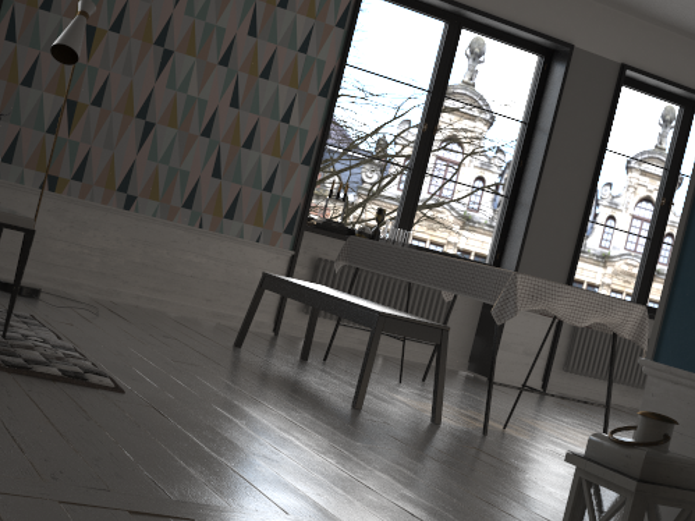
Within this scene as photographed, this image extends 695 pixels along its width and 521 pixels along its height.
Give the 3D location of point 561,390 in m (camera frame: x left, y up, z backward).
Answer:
(-1.74, -1.06, -9.97)

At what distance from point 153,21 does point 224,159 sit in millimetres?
1015

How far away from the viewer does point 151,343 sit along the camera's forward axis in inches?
244

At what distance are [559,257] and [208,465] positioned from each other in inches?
250

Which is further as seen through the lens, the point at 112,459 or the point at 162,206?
the point at 162,206

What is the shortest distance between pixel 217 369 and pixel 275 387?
0.33m

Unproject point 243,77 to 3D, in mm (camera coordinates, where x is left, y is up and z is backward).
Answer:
(700, 1230, -8278)

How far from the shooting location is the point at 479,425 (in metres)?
6.19

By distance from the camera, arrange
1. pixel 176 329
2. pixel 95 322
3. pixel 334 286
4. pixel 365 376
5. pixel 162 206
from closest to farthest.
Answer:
pixel 365 376 < pixel 95 322 < pixel 176 329 < pixel 162 206 < pixel 334 286

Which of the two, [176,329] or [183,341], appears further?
[176,329]

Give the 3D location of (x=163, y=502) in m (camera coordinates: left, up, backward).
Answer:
(0.44, -0.57, -2.94)

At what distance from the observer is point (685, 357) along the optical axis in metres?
3.37

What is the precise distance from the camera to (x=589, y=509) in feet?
10.1

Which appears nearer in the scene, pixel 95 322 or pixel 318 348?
pixel 95 322

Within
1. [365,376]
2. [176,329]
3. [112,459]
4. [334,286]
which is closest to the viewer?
[112,459]

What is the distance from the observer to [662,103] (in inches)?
1884

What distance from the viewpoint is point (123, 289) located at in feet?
26.6

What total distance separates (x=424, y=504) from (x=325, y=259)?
528 cm

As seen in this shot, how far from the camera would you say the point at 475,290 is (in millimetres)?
6063

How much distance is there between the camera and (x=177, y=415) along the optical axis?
4.20m

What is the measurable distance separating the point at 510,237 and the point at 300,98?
208 centimetres

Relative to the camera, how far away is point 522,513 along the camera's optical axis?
399 centimetres

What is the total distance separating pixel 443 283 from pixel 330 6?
2.90 m
